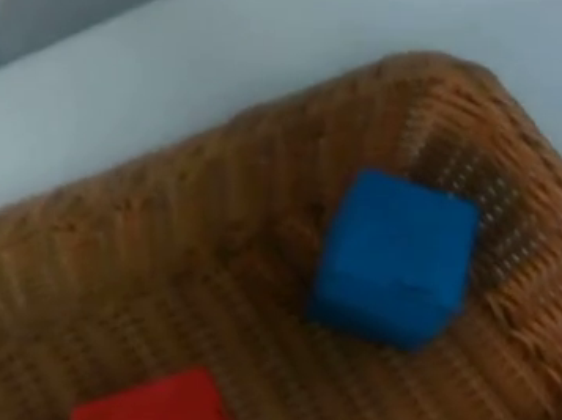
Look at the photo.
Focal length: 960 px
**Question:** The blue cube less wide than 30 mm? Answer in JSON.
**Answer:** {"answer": false}

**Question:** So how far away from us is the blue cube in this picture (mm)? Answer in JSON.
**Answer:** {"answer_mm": 367}

